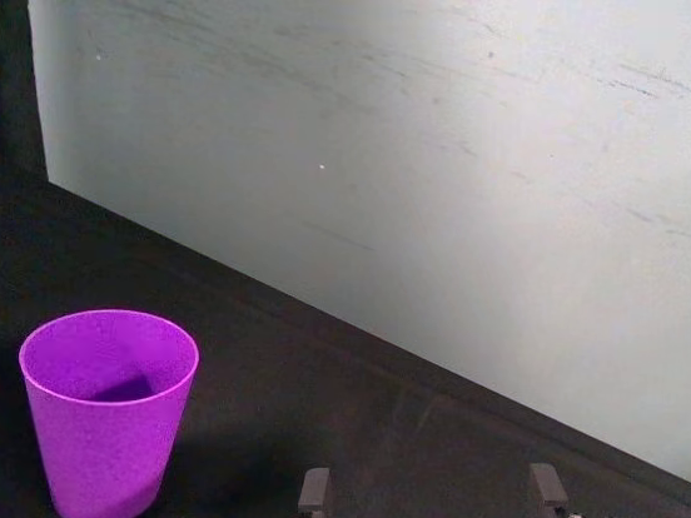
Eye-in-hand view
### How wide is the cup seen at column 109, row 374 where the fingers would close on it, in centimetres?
5.6 cm

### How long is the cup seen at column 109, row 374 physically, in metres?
0.095 m

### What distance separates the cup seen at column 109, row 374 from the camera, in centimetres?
23.2 cm

